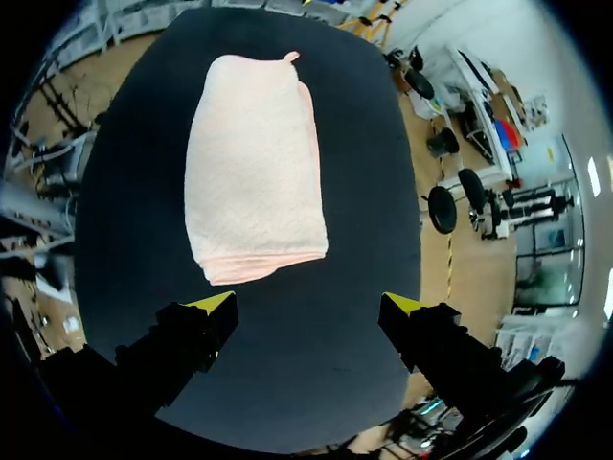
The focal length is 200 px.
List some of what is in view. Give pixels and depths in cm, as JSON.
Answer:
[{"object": "towel", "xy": [252, 181], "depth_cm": 25.4}]

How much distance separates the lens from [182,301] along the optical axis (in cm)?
23.0

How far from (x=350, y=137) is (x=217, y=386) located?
0.501 meters

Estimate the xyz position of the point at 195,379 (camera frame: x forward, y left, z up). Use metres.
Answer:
(0.212, 0.184, -0.242)

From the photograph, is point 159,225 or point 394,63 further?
point 394,63

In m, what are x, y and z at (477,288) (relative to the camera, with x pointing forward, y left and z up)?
(1.756, -2.027, -0.745)

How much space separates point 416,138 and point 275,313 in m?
1.903

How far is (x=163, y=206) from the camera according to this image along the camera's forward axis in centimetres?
23.5

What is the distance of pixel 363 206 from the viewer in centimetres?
34.6

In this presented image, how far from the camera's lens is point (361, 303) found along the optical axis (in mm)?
324

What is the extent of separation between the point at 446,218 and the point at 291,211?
115.4cm

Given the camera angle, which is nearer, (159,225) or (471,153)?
(159,225)

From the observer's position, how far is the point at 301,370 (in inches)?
10.75

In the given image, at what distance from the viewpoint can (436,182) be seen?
1591 millimetres

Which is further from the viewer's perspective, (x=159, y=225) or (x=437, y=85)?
(x=437, y=85)

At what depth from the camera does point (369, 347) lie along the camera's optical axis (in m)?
0.320

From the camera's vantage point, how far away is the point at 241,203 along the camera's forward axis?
0.800 ft

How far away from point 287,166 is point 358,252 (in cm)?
18.0
